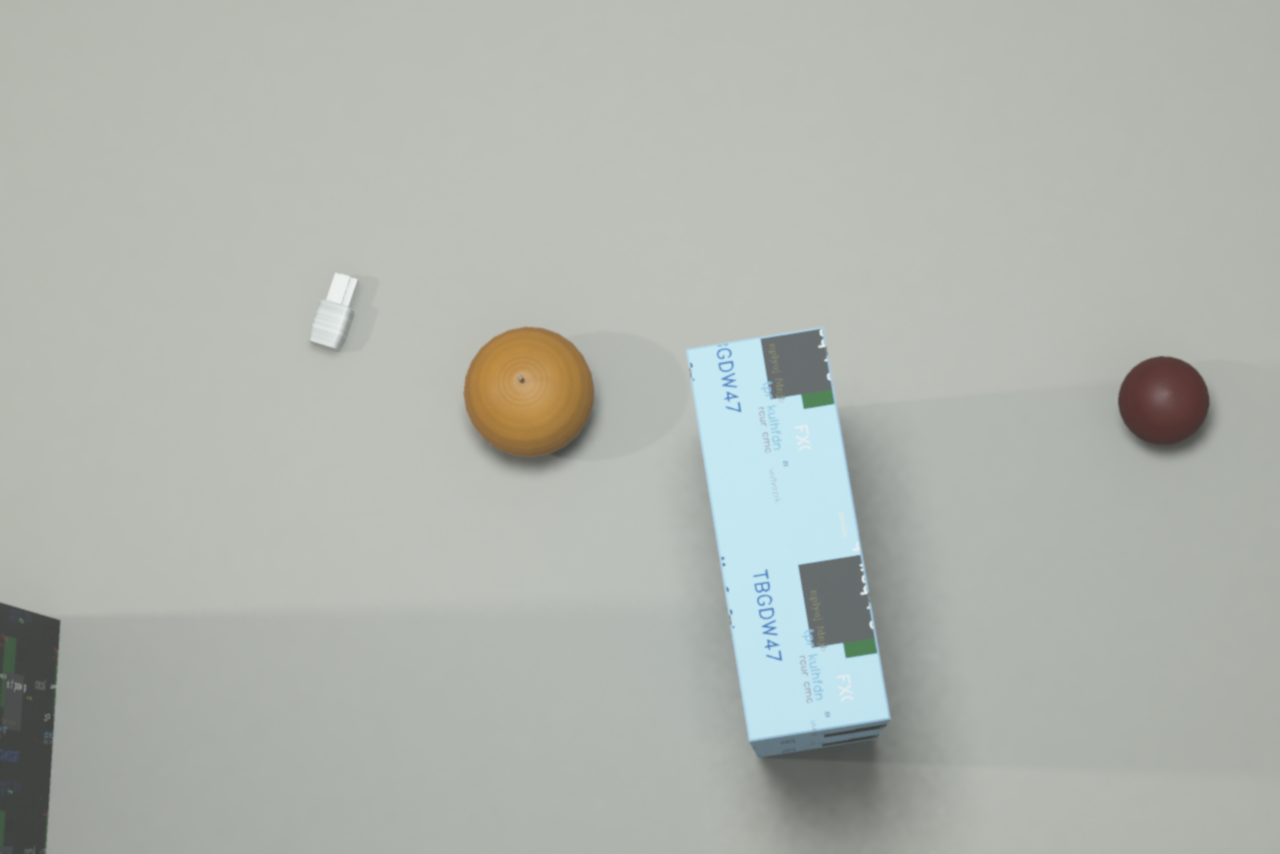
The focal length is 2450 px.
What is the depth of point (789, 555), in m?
0.996
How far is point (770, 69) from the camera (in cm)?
123.5
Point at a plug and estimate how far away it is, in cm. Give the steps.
Pixel: (334, 314)
Edge pixels: (324, 347), (347, 276)
Apparent size = √((347 - 324)² + (347 - 276)²) = 75 px
True size ≈ 3.8 cm
Distance = focal length × true size / apparent size = 2450 × 3.8 / 75 = 124.1 cm
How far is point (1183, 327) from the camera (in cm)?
120.0
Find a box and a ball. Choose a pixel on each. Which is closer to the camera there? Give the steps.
Box: at (788, 543), depth ≈ 99.7 cm
Ball: at (1163, 400), depth ≈ 115.2 cm
Comparison: 99.7 < 115.2
Closer: box
